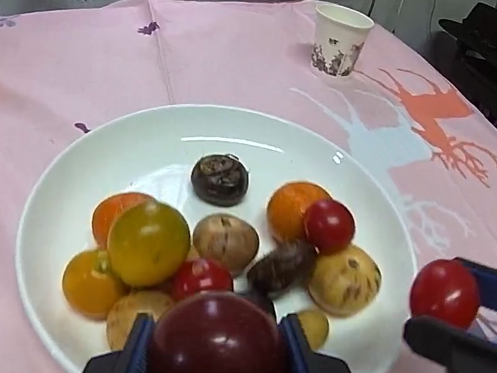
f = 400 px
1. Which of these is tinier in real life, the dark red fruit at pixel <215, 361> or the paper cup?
The dark red fruit.
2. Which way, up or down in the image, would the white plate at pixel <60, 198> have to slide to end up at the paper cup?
Up.
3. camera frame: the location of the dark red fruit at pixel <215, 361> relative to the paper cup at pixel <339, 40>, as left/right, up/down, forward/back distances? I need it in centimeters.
14.3 centimeters to the left, 24.2 centimeters down, 31.5 centimeters back.
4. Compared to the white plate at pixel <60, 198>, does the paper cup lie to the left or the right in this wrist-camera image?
Right.
